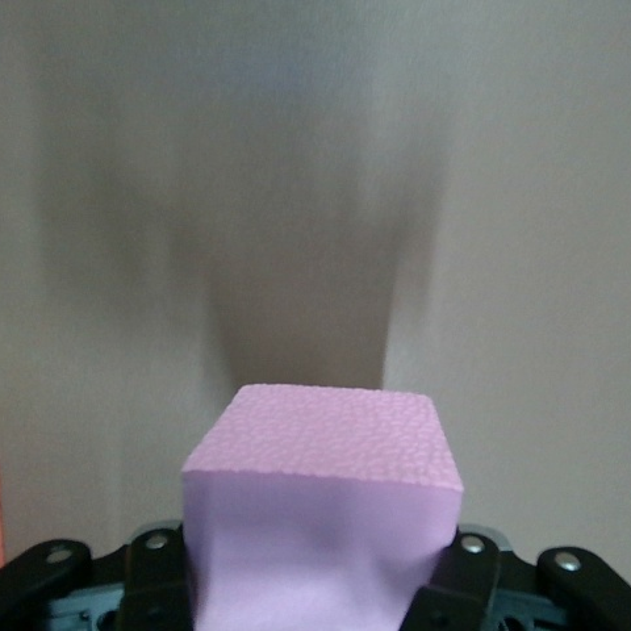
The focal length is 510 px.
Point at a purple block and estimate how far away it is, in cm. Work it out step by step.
Location: (322, 492)
Edge pixels: (184, 508), (459, 508)
Size in pixels = 459 - 184 = 275 px
Physical size ≈ 5.9 cm
Depth = focal length × physical size / size in pixels = 510 × 5.9 / 275 = 10.9 cm
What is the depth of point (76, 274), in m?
0.188
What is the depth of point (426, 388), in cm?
22.0
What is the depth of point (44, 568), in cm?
10.1
